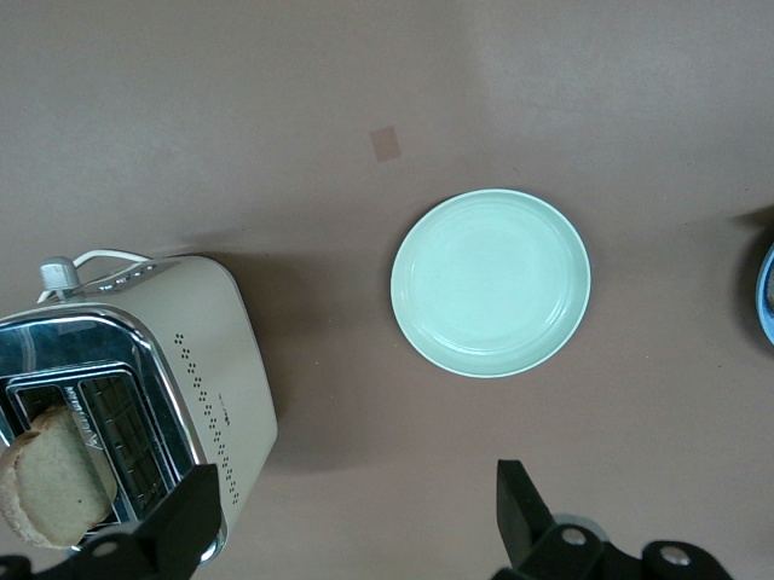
width across the mint-green plate = 200 millimetres
the toaster at pixel (146, 347) → the bread slice at pixel (55, 496) length = 141 millimetres
